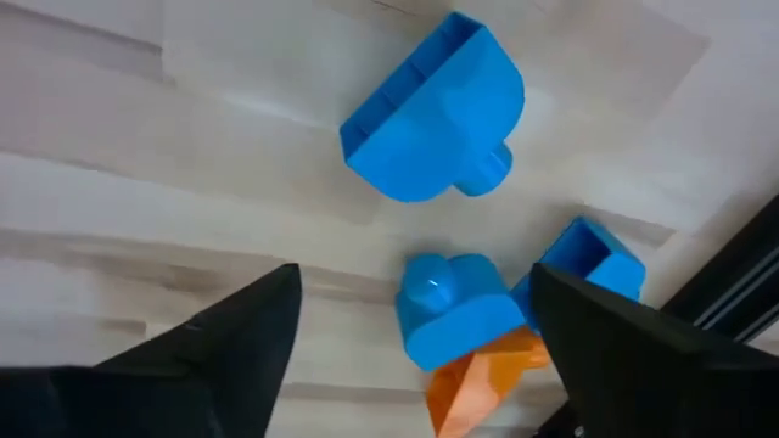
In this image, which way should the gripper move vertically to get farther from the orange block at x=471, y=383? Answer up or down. up
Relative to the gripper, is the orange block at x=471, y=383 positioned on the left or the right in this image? right
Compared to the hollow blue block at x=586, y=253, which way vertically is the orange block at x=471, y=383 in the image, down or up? down
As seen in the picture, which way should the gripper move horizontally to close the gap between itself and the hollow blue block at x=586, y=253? right
